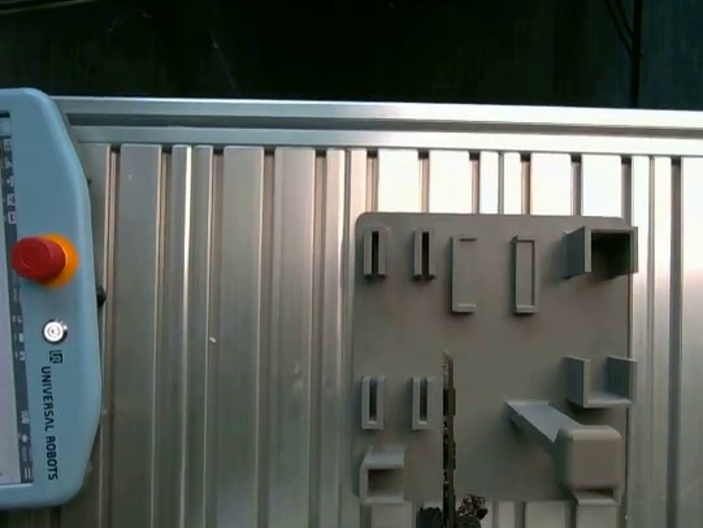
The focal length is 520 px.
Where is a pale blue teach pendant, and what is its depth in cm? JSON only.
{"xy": [46, 258], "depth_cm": 33.6}
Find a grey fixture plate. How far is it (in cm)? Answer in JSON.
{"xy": [489, 362], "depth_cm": 39.0}
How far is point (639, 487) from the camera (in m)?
0.40
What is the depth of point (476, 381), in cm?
39.0
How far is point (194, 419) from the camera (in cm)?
39.0
